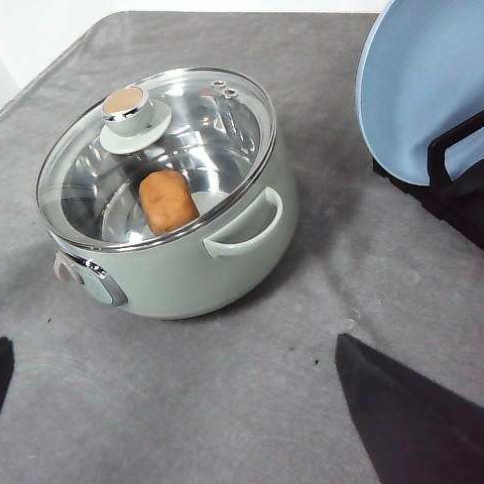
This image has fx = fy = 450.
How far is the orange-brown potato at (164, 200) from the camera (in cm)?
45.0
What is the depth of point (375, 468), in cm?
9.5
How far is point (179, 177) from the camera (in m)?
0.463
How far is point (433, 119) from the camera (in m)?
0.436
